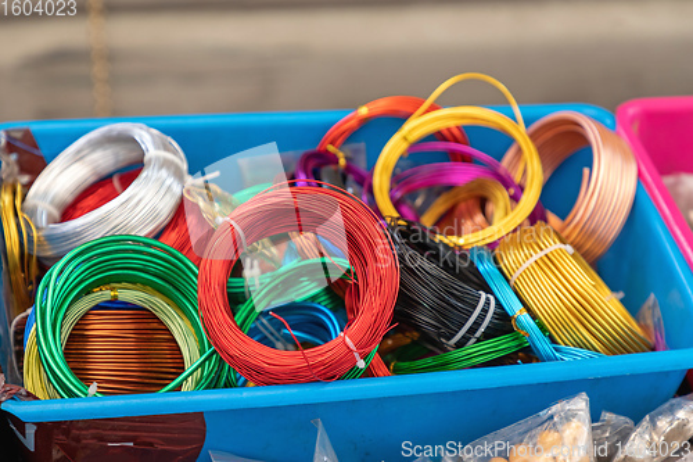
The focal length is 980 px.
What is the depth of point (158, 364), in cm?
54.7
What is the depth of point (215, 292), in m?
0.51
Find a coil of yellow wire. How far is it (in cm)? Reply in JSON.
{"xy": [463, 120], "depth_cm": 59.9}
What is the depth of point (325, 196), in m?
0.52
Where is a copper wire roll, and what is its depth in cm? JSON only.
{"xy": [595, 183], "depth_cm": 58.1}
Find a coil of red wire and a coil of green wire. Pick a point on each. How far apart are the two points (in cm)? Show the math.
Coil of red wire: at (359, 293), depth ≈ 52.9 cm
Coil of green wire: at (129, 276), depth ≈ 54.2 cm
Offset across the image ≈ 12.7 cm
Depth offset = 54.2 - 52.9 = 1.3 cm
Straight-line distance = √(offset across the image² + depth offset²) = √(12.7² + 1.3²) = 12.8 cm
